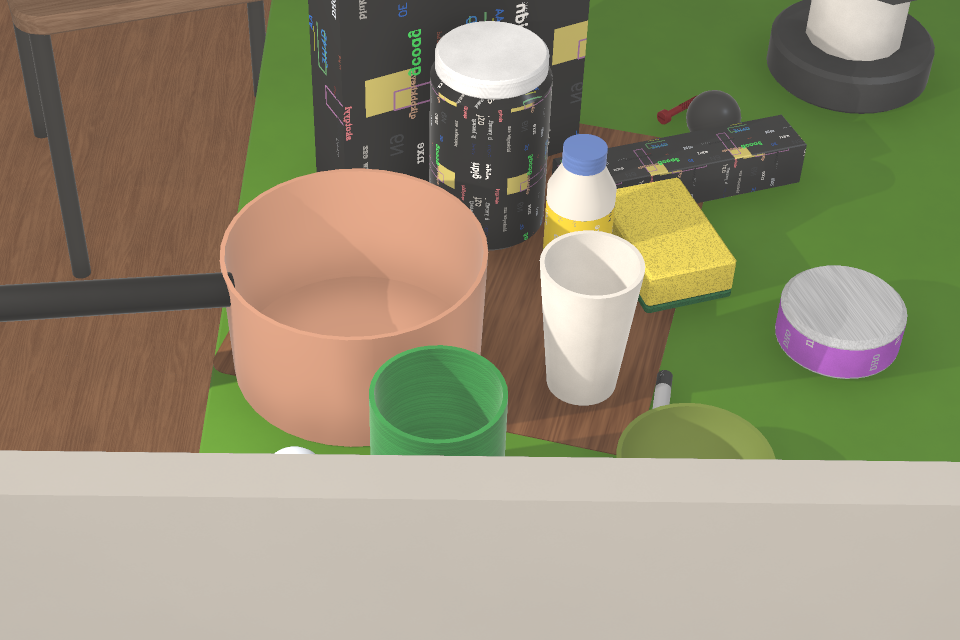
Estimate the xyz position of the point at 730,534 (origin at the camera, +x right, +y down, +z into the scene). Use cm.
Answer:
(8.6, 7.4, 56.2)

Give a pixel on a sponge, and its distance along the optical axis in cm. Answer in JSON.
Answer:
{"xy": [673, 245], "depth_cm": 115.0}

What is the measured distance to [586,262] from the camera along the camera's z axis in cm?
106.1

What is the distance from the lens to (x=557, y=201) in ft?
3.654

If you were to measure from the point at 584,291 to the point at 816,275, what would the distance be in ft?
0.566

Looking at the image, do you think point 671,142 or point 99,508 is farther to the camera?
point 671,142

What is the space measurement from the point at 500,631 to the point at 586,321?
439 mm

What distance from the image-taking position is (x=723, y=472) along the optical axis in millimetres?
561

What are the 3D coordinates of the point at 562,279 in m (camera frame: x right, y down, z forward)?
(0.053, -0.026, 1.063)

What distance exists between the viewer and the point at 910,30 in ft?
4.484

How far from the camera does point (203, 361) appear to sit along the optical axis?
236.9 centimetres

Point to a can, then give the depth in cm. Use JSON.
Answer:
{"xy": [840, 322], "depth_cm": 109.4}

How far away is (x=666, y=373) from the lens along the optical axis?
3.567 ft

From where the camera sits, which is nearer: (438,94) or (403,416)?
(403,416)

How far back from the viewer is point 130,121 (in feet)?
9.189

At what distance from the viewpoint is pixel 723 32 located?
1.422m

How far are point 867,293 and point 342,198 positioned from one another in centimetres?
36.3

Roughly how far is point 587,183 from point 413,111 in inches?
6.12
